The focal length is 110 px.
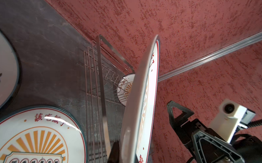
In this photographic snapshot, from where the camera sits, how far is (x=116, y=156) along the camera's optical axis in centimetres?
7.4

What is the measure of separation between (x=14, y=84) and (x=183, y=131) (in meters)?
0.37

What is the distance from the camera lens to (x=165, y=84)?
944mm

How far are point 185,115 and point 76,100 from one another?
317mm

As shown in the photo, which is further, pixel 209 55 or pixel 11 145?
pixel 209 55

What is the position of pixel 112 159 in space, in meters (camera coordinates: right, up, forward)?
(-0.012, -0.048, 0.071)

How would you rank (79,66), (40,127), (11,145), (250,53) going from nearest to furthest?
(11,145), (40,127), (79,66), (250,53)

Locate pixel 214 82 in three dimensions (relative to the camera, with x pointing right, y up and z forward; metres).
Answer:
(0.560, -0.007, 0.799)

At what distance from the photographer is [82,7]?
43.3 cm

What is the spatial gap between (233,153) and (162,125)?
26.57 inches

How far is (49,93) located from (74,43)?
236 millimetres

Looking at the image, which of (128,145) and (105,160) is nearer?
(128,145)

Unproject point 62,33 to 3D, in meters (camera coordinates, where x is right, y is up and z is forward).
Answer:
(-0.246, 0.160, 0.386)

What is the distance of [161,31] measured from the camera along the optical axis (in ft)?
1.93

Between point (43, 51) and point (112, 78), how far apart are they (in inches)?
14.02

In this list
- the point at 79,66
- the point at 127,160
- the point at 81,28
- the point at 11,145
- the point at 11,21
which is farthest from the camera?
the point at 81,28

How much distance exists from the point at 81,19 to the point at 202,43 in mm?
710

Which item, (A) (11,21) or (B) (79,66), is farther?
(B) (79,66)

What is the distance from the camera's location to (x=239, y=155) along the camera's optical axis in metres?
0.19

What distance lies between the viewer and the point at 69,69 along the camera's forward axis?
0.36 meters

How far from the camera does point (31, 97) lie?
0.753 ft

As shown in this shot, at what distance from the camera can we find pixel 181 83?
0.89 m

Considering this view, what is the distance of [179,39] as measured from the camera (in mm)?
660
